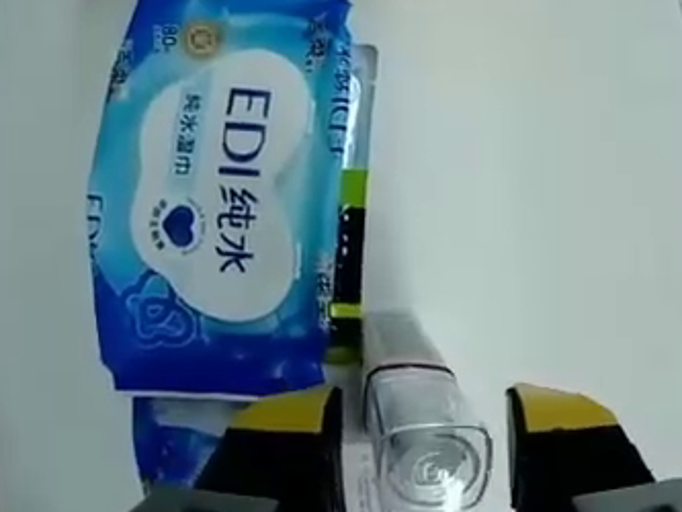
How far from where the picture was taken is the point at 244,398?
0.548 ft

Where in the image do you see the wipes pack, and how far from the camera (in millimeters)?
[222, 220], 166 millimeters

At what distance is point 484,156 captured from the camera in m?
0.201

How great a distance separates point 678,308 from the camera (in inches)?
8.04

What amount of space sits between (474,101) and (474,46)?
1.22 inches

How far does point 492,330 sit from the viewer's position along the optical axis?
208 millimetres

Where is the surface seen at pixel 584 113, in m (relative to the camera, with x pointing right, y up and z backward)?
(0.130, 0.076, -0.197)

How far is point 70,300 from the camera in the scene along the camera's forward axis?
21.4cm

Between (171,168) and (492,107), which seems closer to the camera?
(171,168)

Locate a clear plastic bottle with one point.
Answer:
[427,439]

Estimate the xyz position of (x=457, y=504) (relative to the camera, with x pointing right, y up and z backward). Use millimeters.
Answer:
(25, -61, -90)

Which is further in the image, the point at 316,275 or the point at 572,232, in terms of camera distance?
the point at 572,232

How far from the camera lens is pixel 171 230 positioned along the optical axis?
166 millimetres

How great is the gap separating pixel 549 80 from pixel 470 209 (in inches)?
3.32

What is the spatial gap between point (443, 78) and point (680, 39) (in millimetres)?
173

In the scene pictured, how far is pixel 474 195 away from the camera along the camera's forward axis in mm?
203

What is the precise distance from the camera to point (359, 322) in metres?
0.209

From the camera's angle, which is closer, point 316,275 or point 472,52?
point 316,275

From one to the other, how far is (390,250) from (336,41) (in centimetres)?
9.9
